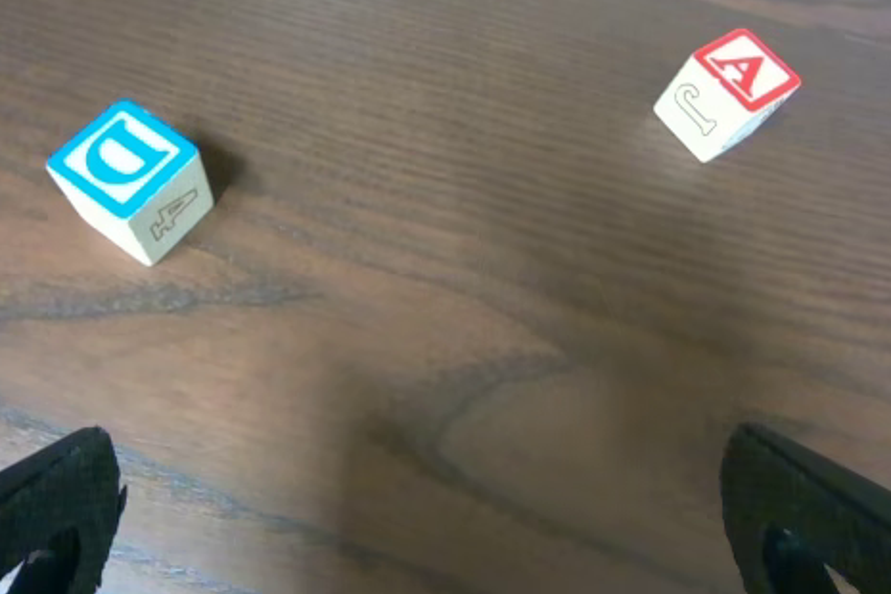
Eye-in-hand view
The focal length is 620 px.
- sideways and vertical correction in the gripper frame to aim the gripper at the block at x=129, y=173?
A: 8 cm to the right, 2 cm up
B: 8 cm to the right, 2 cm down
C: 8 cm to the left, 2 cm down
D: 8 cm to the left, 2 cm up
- D: 8 cm to the left, 2 cm up
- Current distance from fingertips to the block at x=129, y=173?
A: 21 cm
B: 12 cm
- B: 12 cm
